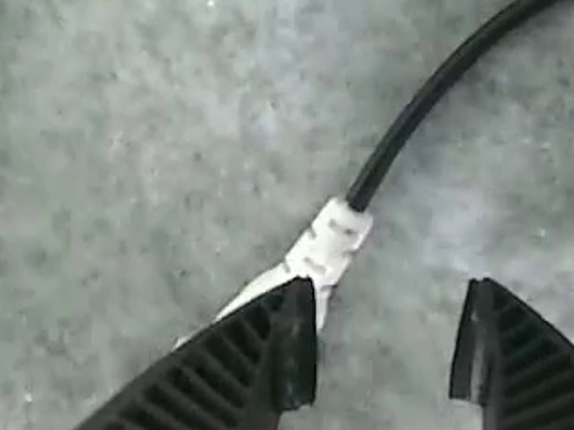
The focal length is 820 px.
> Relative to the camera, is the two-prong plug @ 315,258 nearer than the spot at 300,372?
no
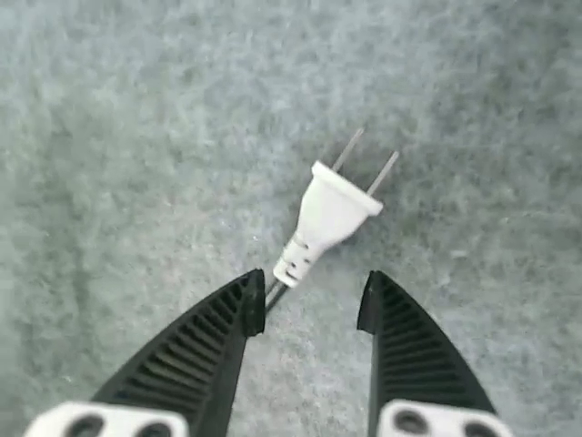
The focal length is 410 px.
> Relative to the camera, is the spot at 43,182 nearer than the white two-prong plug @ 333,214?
no
